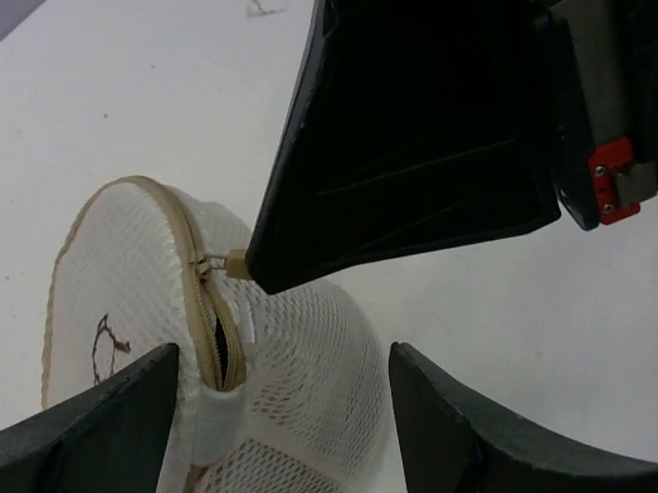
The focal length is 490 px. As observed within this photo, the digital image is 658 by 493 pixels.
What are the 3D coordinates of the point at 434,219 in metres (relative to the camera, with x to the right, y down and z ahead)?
(0.026, -0.007, 0.122)

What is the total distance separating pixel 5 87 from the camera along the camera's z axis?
0.498 m

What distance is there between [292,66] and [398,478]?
38.4 cm

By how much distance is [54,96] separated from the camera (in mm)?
487

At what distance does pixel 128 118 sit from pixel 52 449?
44.5 cm

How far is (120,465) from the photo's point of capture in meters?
0.094

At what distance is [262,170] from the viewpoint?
418 mm

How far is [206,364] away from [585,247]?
1.039 feet

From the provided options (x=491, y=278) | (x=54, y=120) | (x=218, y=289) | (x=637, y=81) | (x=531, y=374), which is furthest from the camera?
(x=54, y=120)

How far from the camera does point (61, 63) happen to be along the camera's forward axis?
0.514 meters

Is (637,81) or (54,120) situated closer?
(637,81)

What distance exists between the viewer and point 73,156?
439mm

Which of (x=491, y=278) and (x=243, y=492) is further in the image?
(x=491, y=278)

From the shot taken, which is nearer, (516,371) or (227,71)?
(516,371)

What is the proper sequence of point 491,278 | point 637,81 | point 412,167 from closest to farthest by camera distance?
point 637,81
point 412,167
point 491,278

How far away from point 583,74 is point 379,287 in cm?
27.4

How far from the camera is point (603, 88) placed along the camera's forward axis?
8.6 centimetres

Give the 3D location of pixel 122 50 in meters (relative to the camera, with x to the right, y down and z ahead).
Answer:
(-0.219, -0.207, 0.520)

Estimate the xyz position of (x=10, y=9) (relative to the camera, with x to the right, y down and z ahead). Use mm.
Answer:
(-373, -278, 573)

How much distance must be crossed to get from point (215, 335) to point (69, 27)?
55.3 centimetres

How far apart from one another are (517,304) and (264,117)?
0.272 metres

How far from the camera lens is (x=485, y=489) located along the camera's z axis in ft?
0.237

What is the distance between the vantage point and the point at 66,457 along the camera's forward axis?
73 millimetres
